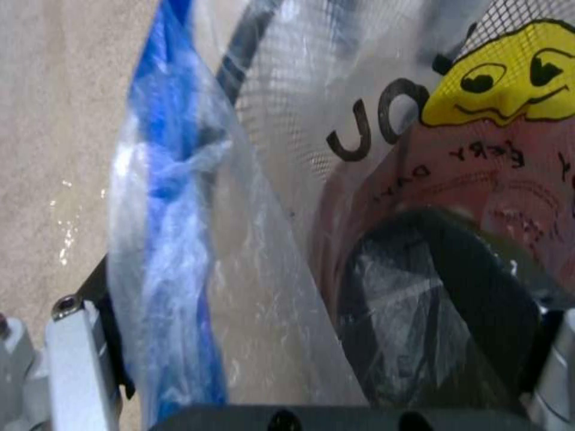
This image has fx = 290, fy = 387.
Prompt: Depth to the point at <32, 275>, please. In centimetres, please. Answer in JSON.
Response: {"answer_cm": 40.8}

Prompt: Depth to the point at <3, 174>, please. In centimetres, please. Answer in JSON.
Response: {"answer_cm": 47.3}

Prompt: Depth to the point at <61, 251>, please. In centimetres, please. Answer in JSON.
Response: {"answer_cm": 40.8}

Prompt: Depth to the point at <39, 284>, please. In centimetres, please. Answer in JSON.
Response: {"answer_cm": 40.2}

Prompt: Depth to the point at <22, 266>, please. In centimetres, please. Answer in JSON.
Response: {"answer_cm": 41.6}

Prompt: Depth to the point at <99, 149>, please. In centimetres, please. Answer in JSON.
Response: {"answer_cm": 44.4}

